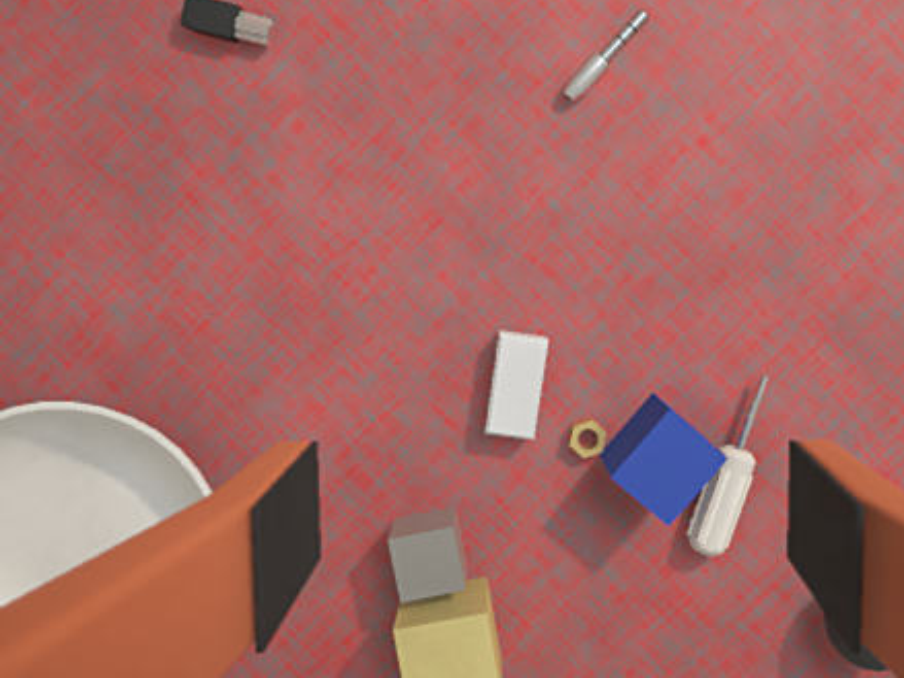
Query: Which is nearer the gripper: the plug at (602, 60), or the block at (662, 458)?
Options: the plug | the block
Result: the block
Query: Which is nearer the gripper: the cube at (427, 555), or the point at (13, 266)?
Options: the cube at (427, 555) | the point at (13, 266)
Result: the cube at (427, 555)
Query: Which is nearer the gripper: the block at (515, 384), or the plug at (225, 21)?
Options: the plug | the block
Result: the block
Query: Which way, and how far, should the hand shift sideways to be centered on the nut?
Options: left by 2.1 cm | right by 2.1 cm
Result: right by 2.1 cm
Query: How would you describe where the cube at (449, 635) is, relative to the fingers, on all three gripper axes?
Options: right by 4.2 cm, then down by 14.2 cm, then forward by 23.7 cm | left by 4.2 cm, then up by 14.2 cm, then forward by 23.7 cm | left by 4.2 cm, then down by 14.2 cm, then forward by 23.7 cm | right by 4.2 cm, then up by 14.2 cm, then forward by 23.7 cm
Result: left by 4.2 cm, then down by 14.2 cm, then forward by 23.7 cm
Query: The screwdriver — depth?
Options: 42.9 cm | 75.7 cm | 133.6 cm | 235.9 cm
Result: 42.9 cm
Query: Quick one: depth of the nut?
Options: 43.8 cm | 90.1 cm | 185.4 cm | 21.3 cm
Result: 43.8 cm
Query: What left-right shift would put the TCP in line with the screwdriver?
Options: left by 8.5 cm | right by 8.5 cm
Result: right by 8.5 cm
